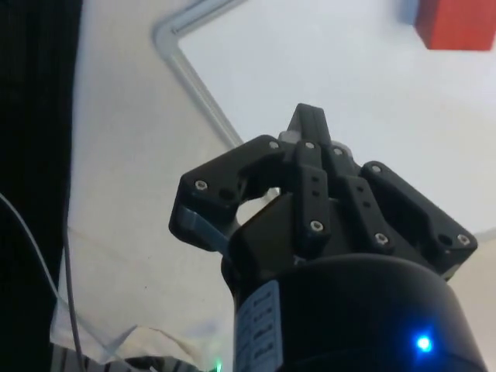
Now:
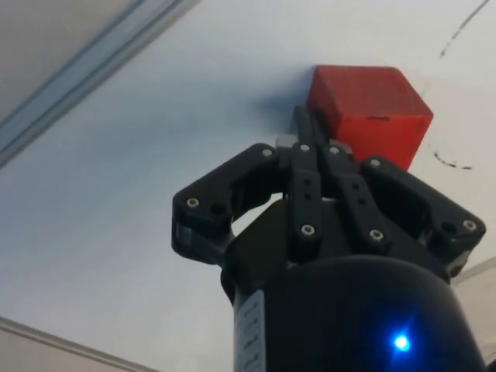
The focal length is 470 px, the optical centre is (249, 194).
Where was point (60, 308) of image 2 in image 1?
[271, 119]
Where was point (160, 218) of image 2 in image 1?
[401, 40]
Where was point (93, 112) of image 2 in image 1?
out of view
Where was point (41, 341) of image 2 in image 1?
hidden
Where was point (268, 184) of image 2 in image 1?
moved
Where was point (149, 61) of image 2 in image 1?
out of view
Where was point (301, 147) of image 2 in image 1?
moved
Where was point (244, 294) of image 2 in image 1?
on the gripper
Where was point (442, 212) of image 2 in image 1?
moved
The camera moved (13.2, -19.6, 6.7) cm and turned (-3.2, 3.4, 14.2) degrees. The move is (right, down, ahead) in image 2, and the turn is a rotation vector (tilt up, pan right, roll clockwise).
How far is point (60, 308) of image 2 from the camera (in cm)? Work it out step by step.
In image 1: (271, 119)
Lens distortion: small
Without the rotation = (271, 119) rotated by (3.2, -3.4, -14.2) degrees = (221, 92)
Disparity in y = 92 - 308 = -216 px
Pixels from centre = 92 - 194 = -102 px
Depth = (focal length * move down - pixels from centre * move ahead) / disparity = (470 * (-19.6) - (-102) * 6.7) / (-216) = (-9212 - (-683.4)) / (-216) = -8528.6 / (-216) = 39.5 cm
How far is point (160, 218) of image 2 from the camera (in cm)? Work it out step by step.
In image 1: (401, 40)
Lens distortion: small
Without the rotation = (401, 40) rotated by (3.2, -3.4, -14.2) degrees = (328, -17)
Disparity in y = -17 - 218 = -235 px
Pixels from centre = -17 - 194 = -211 px
Depth = (focal length * move down - pixels from centre * move ahead) / disparity = (470 * (-19.6) - (-211) * 6.7) / (-235) = (-9212 - (-1413.7)) / (-235) = -7798.3 / (-235) = 33.2 cm
